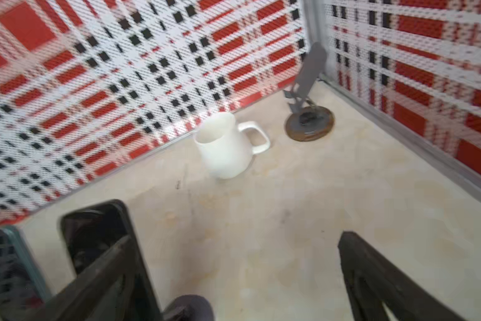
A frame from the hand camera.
width of the mug near (227,150): 11 centimeters.
camera range to the mug near (227,150): 35 centimeters.
